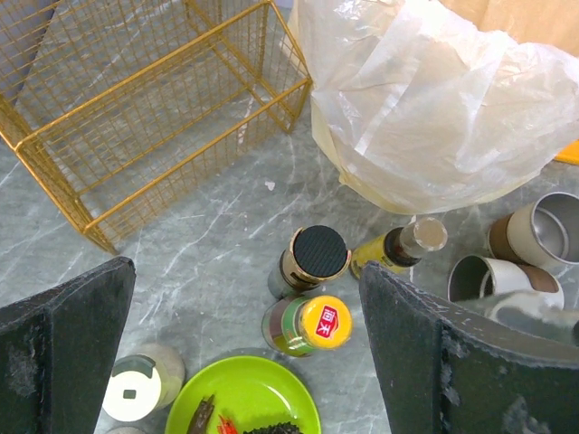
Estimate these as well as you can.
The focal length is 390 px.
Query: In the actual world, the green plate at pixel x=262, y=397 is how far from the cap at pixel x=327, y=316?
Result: 20.0 cm
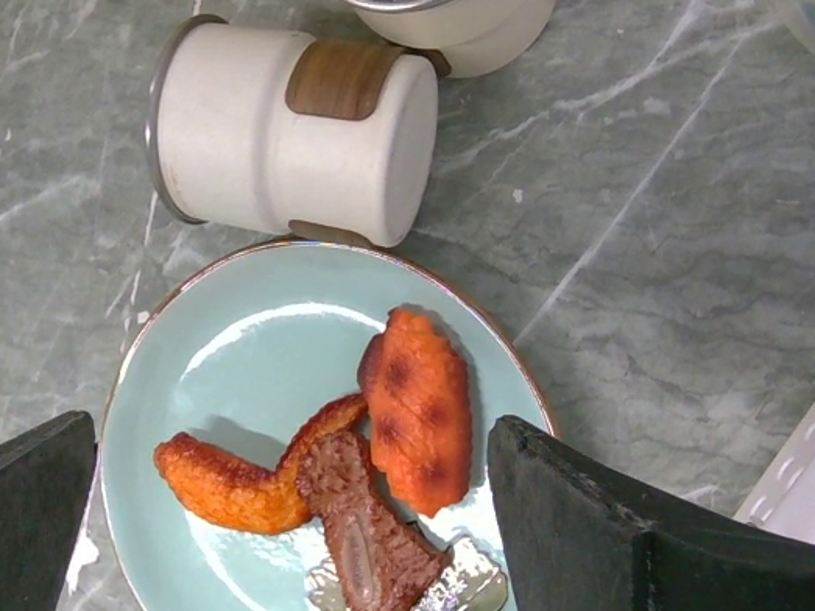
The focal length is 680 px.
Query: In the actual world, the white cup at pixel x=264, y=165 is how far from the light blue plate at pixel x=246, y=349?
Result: 9.2 cm
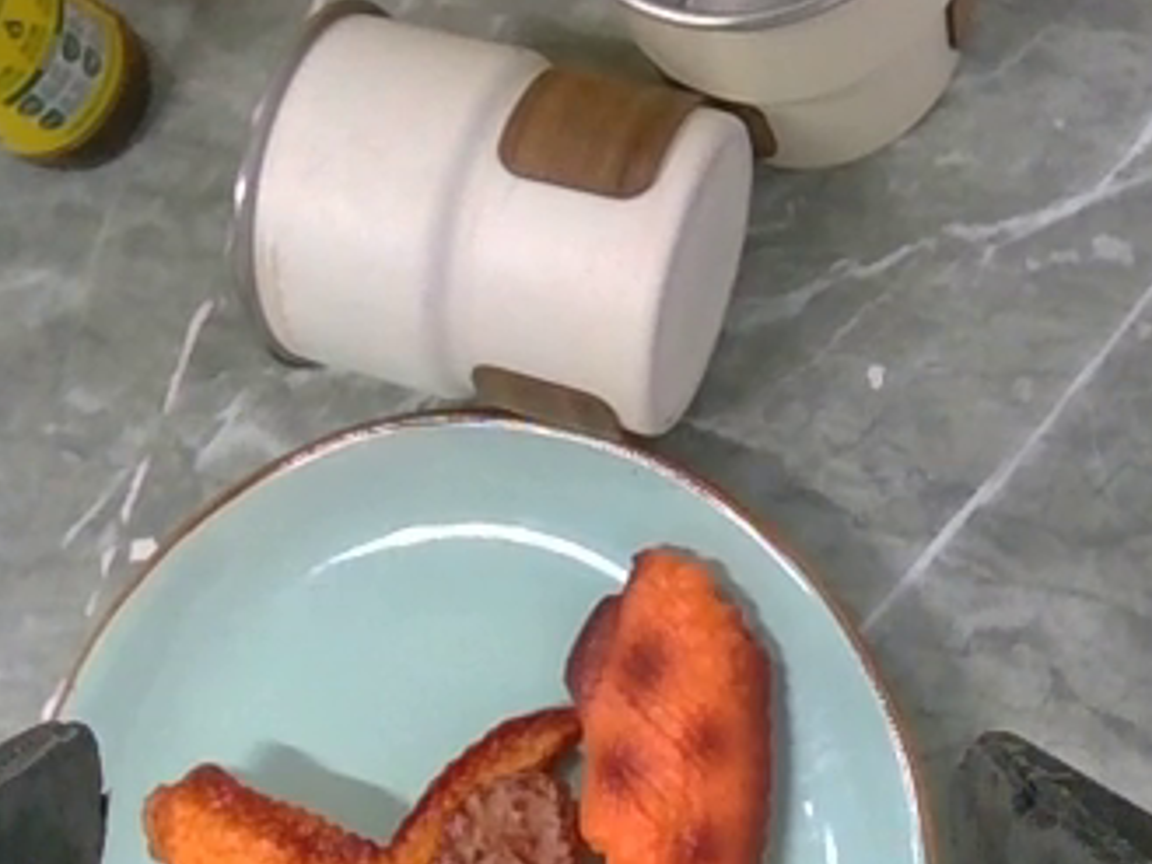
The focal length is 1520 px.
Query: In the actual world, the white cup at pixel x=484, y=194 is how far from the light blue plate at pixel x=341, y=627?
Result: 10.8 cm
